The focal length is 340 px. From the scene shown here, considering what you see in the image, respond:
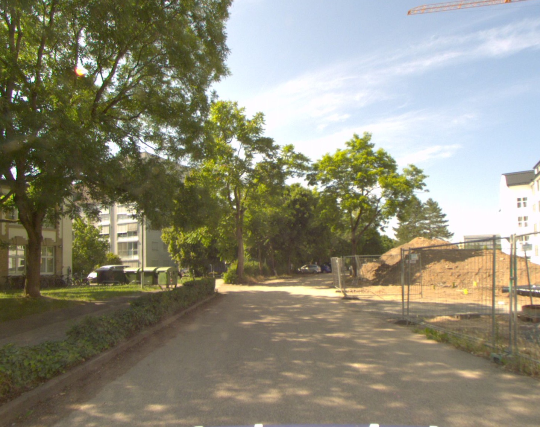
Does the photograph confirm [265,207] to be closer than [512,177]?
Yes

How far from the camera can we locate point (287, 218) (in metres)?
31.8

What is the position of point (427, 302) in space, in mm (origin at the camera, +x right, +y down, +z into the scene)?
(6895, 3915, 14879)

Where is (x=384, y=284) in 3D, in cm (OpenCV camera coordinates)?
(812, 510, 2420)

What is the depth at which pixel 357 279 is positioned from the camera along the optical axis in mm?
25620

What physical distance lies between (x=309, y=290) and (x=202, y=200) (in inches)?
459

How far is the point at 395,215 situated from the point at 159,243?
135 feet

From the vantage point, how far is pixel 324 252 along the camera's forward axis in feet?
191

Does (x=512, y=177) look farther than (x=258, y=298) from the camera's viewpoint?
Yes

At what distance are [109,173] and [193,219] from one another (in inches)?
192

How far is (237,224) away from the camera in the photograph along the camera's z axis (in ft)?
88.7

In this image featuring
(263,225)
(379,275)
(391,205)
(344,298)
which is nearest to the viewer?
(344,298)

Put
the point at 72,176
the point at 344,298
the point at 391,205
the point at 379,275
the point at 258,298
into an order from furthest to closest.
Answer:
the point at 379,275, the point at 391,205, the point at 258,298, the point at 344,298, the point at 72,176

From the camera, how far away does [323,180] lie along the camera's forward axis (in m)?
29.5

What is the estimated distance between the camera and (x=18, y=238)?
2393cm

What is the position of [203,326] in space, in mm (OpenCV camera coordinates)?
(-1849, 3137, 9150)

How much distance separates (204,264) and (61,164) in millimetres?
35134

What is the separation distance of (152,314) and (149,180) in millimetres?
3704

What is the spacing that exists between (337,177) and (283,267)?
25.2 meters

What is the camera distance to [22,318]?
30.9 feet

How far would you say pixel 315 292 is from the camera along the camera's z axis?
65.7ft

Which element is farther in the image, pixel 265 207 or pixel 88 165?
pixel 265 207

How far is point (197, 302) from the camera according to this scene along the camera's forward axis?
42.2ft
